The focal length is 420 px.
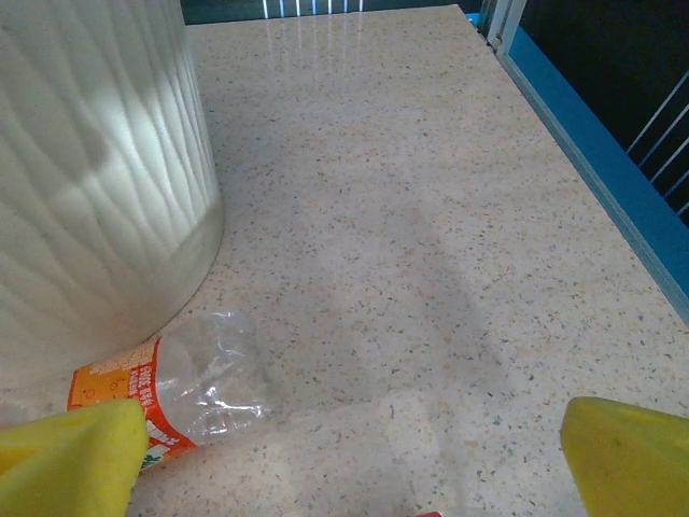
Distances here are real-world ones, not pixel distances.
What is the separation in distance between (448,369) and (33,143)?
224mm

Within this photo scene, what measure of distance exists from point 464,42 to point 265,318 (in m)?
0.382

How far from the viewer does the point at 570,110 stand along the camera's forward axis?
0.427 m

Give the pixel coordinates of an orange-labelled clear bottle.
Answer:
(178,388)

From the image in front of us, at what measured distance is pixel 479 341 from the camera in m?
0.261

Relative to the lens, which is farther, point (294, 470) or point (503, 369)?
point (503, 369)

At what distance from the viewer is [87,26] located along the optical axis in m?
0.134

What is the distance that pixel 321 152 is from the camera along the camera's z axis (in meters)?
0.354

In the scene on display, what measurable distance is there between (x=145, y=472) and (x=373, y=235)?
7.83 inches

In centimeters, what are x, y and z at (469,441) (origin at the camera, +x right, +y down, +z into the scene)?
(6.7, 9.7, 22.8)

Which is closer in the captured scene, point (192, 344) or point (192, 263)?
point (192, 344)

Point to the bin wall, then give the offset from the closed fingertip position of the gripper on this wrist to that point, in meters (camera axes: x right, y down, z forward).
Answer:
(97, 184), offset (-0.099, -0.065, 0.071)

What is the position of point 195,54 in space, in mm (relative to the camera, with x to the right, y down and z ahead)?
(-157, -217, 435)

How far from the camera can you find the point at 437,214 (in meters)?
0.318

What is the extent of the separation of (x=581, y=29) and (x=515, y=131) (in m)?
0.139

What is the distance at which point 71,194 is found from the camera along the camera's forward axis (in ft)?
0.513

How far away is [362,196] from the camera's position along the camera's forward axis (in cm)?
32.6

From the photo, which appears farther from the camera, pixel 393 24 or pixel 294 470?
pixel 393 24

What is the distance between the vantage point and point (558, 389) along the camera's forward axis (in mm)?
245
